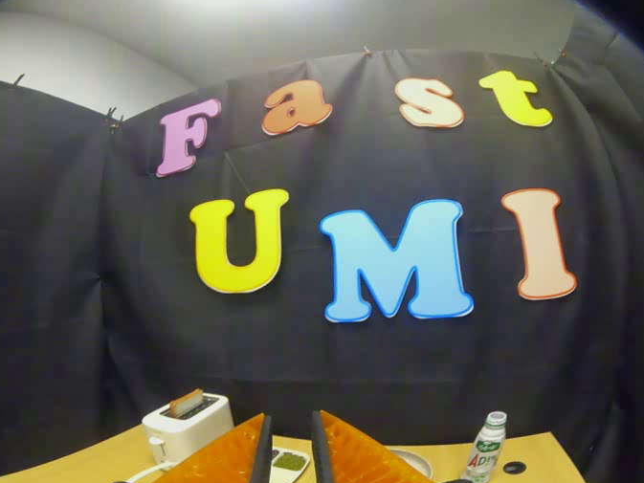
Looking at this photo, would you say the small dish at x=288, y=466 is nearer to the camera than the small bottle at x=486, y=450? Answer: No
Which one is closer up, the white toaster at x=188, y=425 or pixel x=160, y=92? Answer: The white toaster at x=188, y=425
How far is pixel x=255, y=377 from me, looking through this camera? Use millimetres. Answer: 766mm
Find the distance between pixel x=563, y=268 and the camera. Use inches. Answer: 24.1in
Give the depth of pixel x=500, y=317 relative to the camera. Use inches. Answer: 25.2in
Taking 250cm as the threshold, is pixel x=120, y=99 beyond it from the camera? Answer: No
